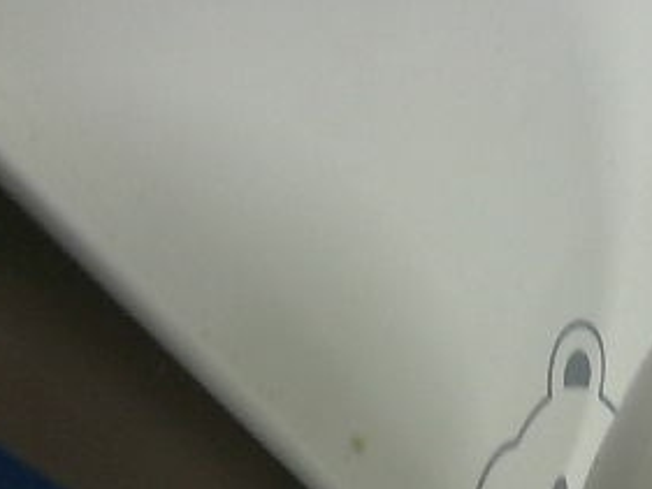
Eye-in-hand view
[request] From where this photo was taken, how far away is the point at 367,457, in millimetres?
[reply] The depth is 272 millimetres.
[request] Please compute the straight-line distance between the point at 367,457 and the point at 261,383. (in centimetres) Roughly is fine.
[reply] I get 4 centimetres.
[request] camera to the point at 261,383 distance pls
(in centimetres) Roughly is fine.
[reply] The point at 261,383 sits about 25 centimetres away.
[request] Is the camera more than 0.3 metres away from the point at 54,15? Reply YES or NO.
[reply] NO
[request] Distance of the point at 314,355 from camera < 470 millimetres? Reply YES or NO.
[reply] YES
